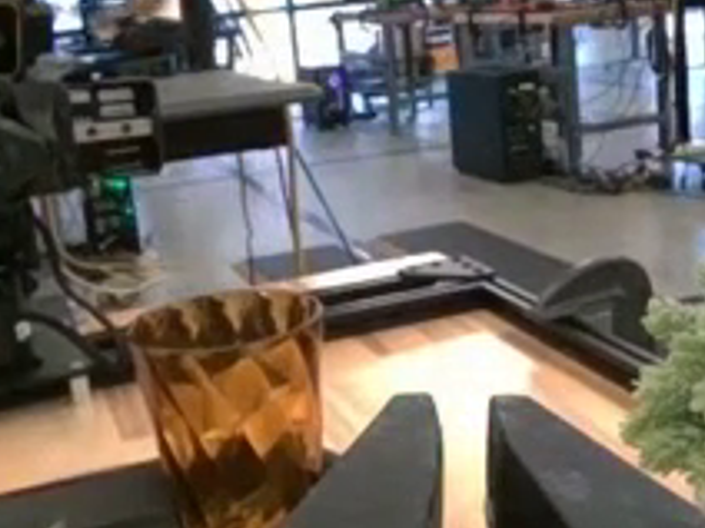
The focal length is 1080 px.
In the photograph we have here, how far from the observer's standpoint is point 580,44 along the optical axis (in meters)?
5.05

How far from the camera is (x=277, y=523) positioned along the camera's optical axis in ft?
1.68

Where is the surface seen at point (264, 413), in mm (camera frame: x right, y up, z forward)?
(-40, -68, 496)

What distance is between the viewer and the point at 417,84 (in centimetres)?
576.4

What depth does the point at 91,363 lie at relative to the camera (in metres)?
0.76

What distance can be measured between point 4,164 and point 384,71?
5334 millimetres

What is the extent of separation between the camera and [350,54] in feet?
18.81

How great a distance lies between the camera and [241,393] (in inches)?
19.28

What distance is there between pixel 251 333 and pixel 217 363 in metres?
0.06

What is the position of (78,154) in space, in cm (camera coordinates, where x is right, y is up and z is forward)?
(-15.4, 6.2, 60.9)

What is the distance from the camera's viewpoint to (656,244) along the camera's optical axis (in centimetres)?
377.2

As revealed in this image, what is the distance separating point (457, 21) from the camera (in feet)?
17.17

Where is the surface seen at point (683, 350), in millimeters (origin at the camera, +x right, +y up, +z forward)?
(130, -34, 422)

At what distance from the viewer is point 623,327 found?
0.77 meters
